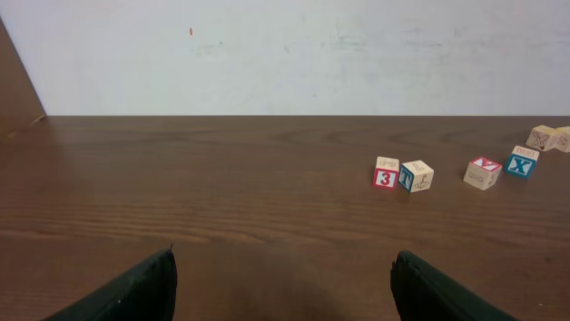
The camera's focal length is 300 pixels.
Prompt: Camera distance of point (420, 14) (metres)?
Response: 0.500 m.

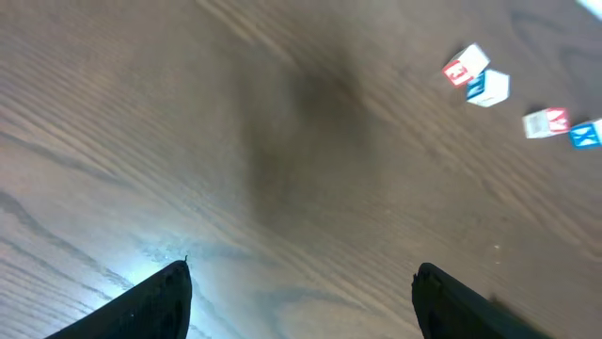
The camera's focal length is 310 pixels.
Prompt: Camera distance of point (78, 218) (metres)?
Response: 0.255 m.

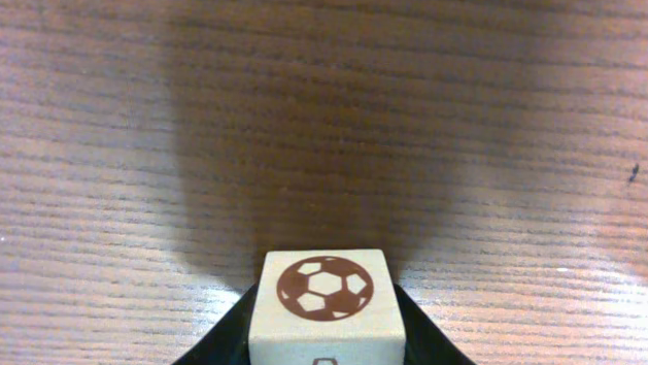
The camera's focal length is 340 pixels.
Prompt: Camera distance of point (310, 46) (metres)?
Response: 0.071 m.

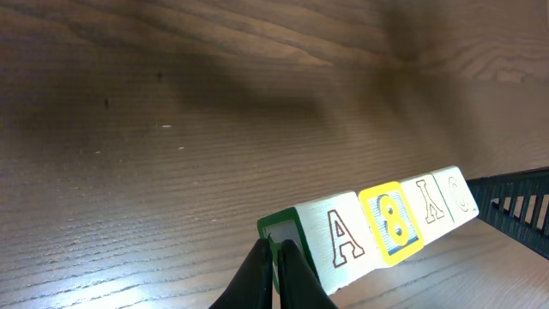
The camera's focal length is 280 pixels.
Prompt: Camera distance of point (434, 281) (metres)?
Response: 0.356 m.

